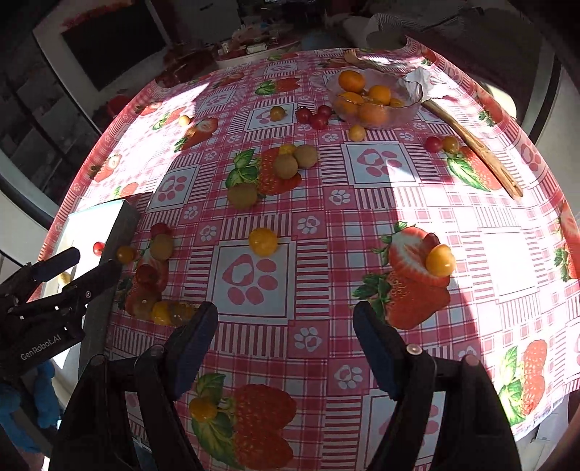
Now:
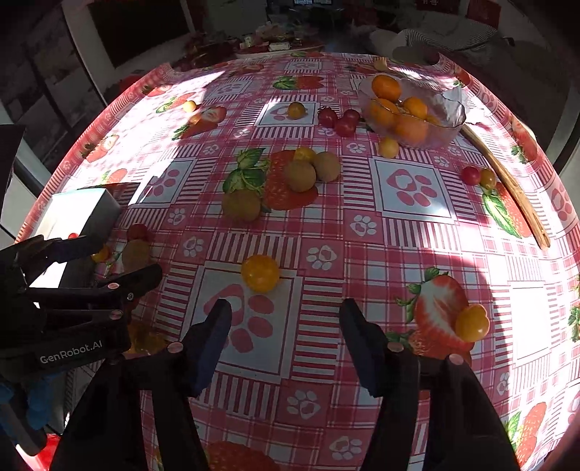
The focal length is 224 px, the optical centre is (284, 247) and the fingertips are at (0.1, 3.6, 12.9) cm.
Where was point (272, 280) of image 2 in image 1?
[273, 246]
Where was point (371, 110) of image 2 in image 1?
[338, 104]
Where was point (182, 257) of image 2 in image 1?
[200, 242]
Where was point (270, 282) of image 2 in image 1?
[271, 248]
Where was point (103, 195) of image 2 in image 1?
[123, 205]
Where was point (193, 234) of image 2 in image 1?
[206, 224]
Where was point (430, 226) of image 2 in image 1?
[396, 190]
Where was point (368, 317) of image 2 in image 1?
[350, 264]
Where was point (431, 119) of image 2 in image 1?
[395, 101]
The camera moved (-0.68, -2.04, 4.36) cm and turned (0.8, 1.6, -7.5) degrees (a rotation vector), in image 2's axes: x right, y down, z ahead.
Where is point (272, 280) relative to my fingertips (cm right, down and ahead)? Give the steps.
Same point in image 1: (273, 246)
Lens distortion: small
Without the rotation = (273, 246) rotated by (-0.8, -1.6, 7.5) degrees = (267, 247)
Parallax in y = 247 − 280 = -33 px
Pixels from centre = 247 − 247 = 0 px
Depth = (focal length × move down − pixels from centre × move ahead) ÷ parallax = (224 × (-2.04) − 0 × 4.36) ÷ (-33) = (-456.96 − 0) ÷ (-33) = -456.96 ÷ (-33) = 13.8 cm
Right of the camera = (x − centre x) × depth ÷ focal length = (272 − 284) × 13.8 ÷ 224 = -0.7 cm
Down from the camera = (y − centre y) × depth ÷ focal length = (280 − 247) × 13.8 ÷ 224 = 2.0 cm
Offset = (right, down, depth) − fingertips = (-0.7, 2.0, 13.8) − (0.1, 3.6, 12.9) = (-0.8, -1.6, 0.9) cm
Is that point where the fingertips would close? maybe
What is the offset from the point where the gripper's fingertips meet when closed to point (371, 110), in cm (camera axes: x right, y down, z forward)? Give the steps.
Same point in image 1: (338, 104)
Lens distortion: too large to triangulate
Depth ≈ 17.3 cm
Right of the camera ≈ 8.4 cm
Down from the camera ≈ -13.1 cm
Offset = (right, down, depth) − fingertips = (8.4, -13.1, 17.3) − (0.1, 3.6, 12.9) = (8.3, -16.7, 4.4) cm
Is that point where the fingertips would close? no
